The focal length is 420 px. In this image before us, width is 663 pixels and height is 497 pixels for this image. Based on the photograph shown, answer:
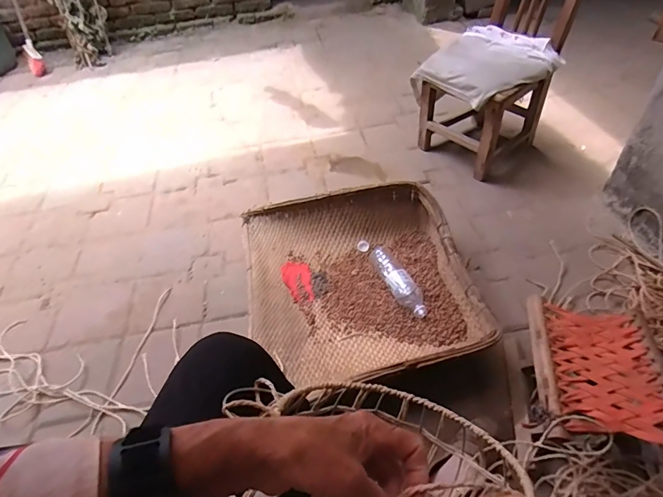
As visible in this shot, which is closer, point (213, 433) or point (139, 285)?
point (213, 433)

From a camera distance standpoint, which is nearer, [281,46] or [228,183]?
[228,183]

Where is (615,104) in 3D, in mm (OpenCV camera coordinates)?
(1176, -599, 1731)

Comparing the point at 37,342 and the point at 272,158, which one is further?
the point at 272,158

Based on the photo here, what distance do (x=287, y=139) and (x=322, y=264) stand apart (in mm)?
748

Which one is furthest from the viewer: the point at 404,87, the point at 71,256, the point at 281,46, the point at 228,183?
the point at 281,46

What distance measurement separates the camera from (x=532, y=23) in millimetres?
1387

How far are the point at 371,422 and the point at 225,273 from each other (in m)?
0.981

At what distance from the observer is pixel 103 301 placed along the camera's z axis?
1184 mm

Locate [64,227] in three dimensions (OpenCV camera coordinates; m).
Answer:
(-0.924, -0.073, 1.450)

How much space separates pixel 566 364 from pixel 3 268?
1.570 m

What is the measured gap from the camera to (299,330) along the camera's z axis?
3.415 feet

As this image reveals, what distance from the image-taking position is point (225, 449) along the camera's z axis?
267 mm

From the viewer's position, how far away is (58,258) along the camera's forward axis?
52.72 inches

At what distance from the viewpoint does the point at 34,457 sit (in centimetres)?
25.2

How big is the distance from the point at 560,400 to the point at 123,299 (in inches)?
43.12

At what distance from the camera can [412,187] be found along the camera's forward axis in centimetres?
121.2

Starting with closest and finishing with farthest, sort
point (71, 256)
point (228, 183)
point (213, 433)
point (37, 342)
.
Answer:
point (213, 433)
point (37, 342)
point (71, 256)
point (228, 183)

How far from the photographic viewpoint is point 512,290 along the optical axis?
1.106 metres

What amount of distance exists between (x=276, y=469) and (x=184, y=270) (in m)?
1.063

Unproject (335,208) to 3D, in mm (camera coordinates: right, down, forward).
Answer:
(13, -118, 1240)

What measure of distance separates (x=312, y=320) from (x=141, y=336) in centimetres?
44.0

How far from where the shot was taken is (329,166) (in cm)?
158.9
